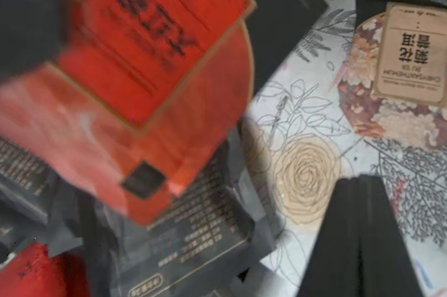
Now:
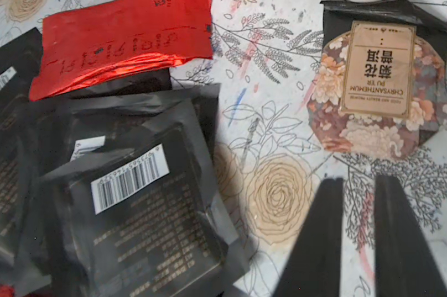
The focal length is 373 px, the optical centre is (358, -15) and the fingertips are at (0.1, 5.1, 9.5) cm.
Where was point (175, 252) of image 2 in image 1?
[203, 224]
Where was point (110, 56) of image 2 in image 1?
[141, 26]
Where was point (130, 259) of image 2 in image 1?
[158, 228]
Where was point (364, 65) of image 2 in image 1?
[398, 49]
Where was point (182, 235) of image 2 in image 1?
[209, 208]
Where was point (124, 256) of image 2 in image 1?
[153, 225]
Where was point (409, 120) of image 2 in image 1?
[446, 109]
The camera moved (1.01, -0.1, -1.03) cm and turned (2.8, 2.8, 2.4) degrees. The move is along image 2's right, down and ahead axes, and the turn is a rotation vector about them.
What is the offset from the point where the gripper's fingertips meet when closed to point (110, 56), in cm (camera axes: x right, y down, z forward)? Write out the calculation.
In image 1: (141, 26)
Lens distortion: small
With the camera's turn undone = (141, 26) rotated by (-2.8, -2.8, -2.4) degrees = (117, 56)
Parallax in x = 117 - 110 = 7 px, too small to triangulate
Depth by eye ~ 21.8 cm
Right of the camera ~ -14.5 cm
Down from the camera ~ 3.9 cm
From the fingertips = (right, down, depth) - fingertips = (-14.5, 3.9, 21.8) - (0.1, 5.1, 9.5) = (-14.6, -1.2, 12.3) cm
Would closing now pinch that exact spot? no
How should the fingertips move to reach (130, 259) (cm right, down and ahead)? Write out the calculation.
In image 1: (158, 228)
Lens distortion: small, but non-square pixels can throw off triangulation
Depth by eye ~ 17.5 cm
Right of the camera ~ -10.7 cm
Down from the camera ~ 12.1 cm
From the fingertips = (right, down, depth) - fingertips = (-10.7, 12.1, 17.5) - (0.1, 5.1, 9.5) = (-10.8, 7.0, 8.0) cm
Would closing now pinch that exact spot? no
